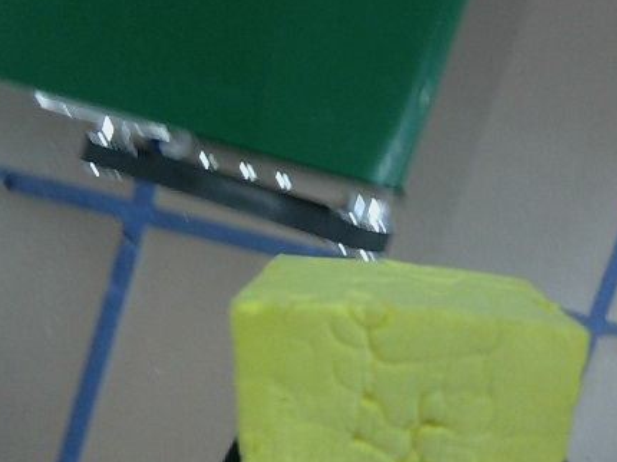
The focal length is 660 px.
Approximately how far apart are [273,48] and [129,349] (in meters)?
0.165

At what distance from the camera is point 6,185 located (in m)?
0.298

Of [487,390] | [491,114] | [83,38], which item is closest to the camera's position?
[487,390]

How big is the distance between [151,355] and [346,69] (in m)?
0.170

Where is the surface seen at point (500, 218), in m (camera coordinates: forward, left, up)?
(0.333, -0.097, 0.006)

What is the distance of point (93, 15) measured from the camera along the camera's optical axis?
22.9cm

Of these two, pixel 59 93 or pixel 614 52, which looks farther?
pixel 614 52

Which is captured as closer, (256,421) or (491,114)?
(256,421)

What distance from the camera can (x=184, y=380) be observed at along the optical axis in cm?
33.0

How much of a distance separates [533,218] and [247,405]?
25.7 centimetres

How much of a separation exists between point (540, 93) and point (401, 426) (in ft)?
0.823

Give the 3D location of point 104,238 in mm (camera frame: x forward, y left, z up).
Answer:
(308, 93, -3)

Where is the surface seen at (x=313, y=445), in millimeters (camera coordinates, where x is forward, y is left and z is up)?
(115, -1, -36)

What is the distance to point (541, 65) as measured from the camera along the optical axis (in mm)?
317

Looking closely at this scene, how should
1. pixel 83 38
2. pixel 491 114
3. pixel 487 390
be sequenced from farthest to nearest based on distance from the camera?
pixel 491 114, pixel 83 38, pixel 487 390

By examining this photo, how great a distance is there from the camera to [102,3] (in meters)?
0.229

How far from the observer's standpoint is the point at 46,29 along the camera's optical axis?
22.9 cm

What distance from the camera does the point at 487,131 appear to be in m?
0.322

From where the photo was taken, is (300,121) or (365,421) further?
(300,121)

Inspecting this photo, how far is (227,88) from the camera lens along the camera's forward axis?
0.239 meters

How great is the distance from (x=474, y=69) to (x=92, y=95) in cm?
17.7

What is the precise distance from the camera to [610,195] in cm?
33.8
